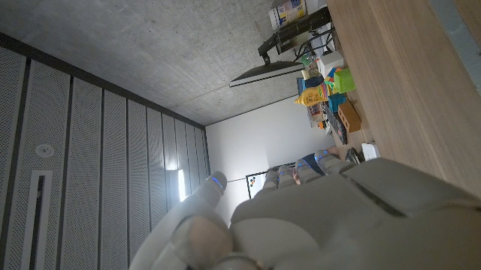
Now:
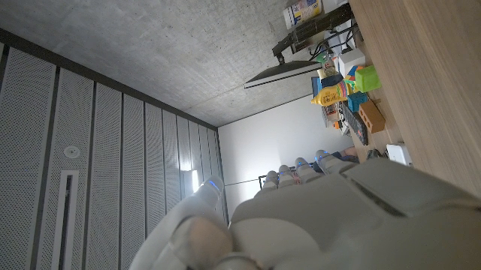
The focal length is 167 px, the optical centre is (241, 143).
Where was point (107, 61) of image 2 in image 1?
[85, 55]
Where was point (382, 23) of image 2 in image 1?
[355, 27]
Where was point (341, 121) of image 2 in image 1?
[325, 122]
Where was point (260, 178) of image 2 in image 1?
[247, 177]
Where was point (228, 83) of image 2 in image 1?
[215, 82]
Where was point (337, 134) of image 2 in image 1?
[322, 134]
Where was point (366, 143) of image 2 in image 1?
[345, 142]
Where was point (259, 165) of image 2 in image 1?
[247, 164]
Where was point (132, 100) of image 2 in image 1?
[114, 96]
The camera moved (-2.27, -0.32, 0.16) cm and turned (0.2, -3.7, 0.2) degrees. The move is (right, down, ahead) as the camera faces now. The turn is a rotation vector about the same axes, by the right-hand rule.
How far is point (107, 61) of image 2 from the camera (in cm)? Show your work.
In image 1: (85, 55)
Lens distortion: small, but non-square pixels can throw off triangulation
Estimated depth ≈ 122.1 cm
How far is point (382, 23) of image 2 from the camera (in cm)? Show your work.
In image 1: (355, 27)
Lens distortion: small, but non-square pixels can throw off triangulation
Estimated depth ≈ 33.6 cm
